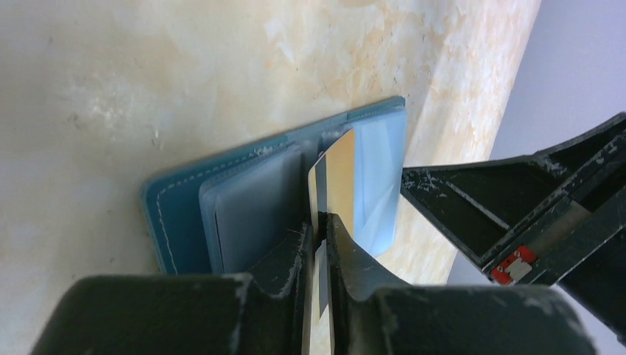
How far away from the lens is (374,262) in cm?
8.7

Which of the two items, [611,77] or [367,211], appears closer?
[367,211]

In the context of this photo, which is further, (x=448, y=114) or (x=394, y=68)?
(x=448, y=114)

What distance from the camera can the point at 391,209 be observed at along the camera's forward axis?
20.8cm

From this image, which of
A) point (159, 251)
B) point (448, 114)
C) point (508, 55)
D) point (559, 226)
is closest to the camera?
point (159, 251)

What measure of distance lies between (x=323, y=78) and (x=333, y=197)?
55 millimetres

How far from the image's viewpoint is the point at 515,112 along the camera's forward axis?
520 mm

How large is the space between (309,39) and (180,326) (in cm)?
11.9

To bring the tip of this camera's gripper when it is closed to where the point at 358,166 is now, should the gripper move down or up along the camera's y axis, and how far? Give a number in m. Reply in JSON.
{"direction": "up", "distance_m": 0.025}

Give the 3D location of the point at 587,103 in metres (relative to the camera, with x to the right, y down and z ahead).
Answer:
(0.405, -0.111, 0.473)

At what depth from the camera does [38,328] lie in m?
0.08

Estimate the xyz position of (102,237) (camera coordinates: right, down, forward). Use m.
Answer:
(-0.059, 0.016, 0.086)

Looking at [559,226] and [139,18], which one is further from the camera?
[559,226]

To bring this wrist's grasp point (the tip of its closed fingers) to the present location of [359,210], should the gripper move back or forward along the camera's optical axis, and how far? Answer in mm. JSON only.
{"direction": "forward", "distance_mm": 32}

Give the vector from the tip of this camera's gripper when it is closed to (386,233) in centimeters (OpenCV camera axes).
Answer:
(4.5, 1.8, 6.3)

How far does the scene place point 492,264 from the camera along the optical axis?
5.81 inches

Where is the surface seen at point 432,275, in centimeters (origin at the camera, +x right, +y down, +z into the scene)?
(14.2, 12.1, 39.5)

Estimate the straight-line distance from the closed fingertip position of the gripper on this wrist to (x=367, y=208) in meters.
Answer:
0.05

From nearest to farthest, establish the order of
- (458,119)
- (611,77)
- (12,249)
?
(12,249)
(458,119)
(611,77)

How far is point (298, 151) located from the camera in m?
0.14

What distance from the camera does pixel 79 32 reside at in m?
0.07

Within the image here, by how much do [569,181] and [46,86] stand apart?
19.6 cm

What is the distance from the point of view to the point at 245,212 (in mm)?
119

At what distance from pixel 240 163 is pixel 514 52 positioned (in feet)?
1.51

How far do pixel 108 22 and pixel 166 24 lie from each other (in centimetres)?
1.4

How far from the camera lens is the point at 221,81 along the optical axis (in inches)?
4.01

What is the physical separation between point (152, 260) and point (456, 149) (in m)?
0.31
